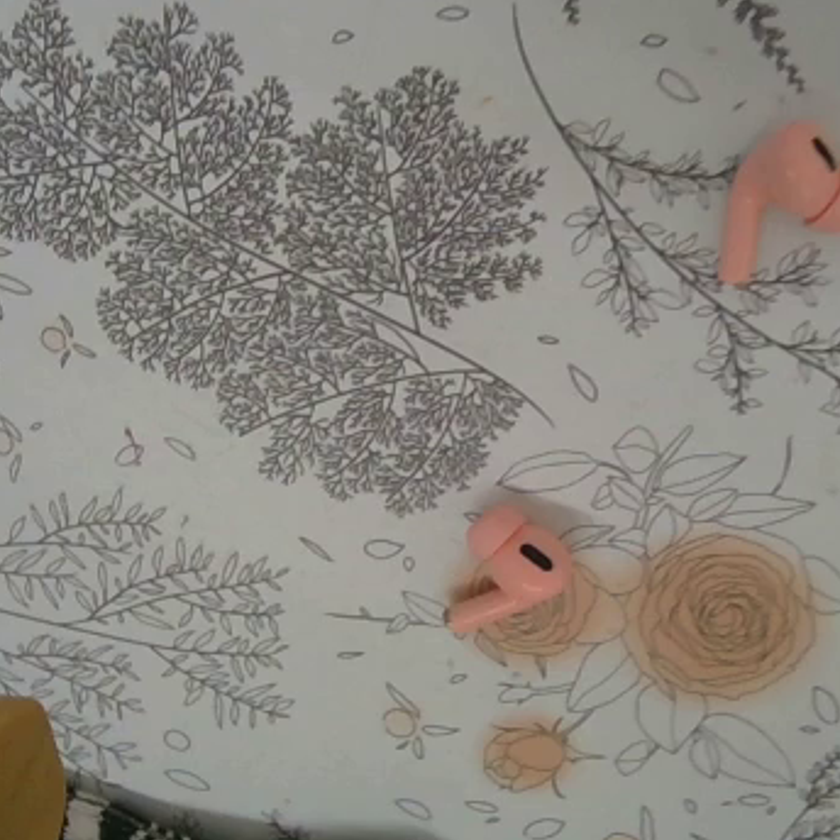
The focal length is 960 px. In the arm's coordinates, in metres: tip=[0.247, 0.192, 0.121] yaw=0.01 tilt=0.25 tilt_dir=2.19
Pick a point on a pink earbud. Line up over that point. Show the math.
Pink earbud: at (789, 172)
Where the gripper would land: (566, 429)
Gap right in the picture ≈ 0.040 m
Gap up in the picture ≈ 0.053 m
Picture right, in the arm's axes = (cos(yaw), sin(yaw)) = (cos(0.01), sin(0.01)) = (1.000, 0.010)
Picture up, in the arm's axes = (-sin(yaw), cos(yaw)) = (-0.010, 1.000)
Move = gap right × picture right + gap up × picture up = 0.040 × (1.000, 0.010) + 0.053 × (-0.010, 1.000) = (0.039, 0.053) m
New position = tip + move = (0.247, 0.192) + (0.039, 0.053) = (0.286, 0.245) m
Distance to move = √(0.039² + 0.053²) = 0.066 m
Lined up before the move (within 0.02 m)? 0.066 ≥ 0.02, so no
